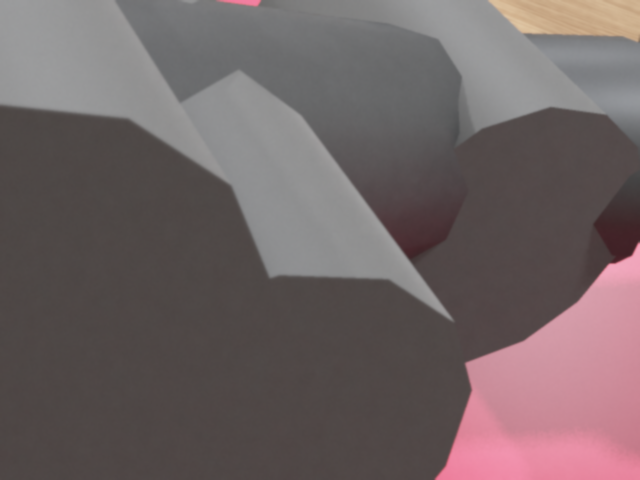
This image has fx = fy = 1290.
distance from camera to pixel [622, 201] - 41.8 cm
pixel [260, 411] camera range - 23.9 cm
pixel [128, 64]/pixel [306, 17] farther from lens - pixel [306, 17]
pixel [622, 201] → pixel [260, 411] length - 21.4 cm
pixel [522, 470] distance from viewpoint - 49.5 cm
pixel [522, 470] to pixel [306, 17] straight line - 22.4 cm
